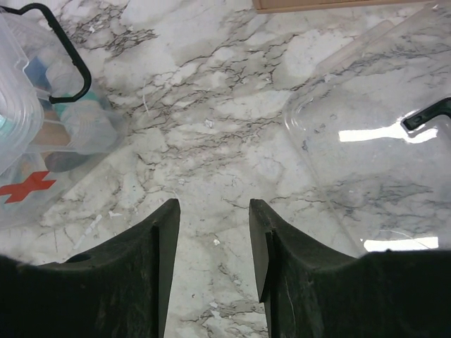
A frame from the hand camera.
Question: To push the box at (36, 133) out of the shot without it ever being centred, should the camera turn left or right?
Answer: right

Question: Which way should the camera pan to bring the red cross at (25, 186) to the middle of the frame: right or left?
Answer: left

